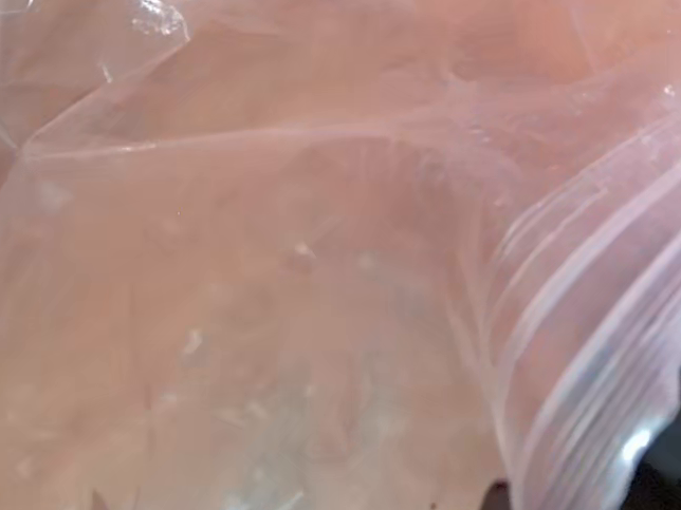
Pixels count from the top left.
The camera sees point (178, 467) at a depth of 308 mm.
Point (178, 467) lies at a distance from point (376, 507) of about 77 mm.
Point (139, 234) appears at a camera distance of 315 mm.
Measured point to point, point (320, 394) and point (139, 234) are 94 mm apart.
In terms of distance to the camera, between point (575, 484) and point (376, 507) the larger belongs to point (376, 507).
The depth of point (24, 304) is 309 mm.
From where the picture was taken, point (320, 394) is about 314 mm away.
The actual distance between point (575, 484) and point (24, 304) is close to 252 mm.
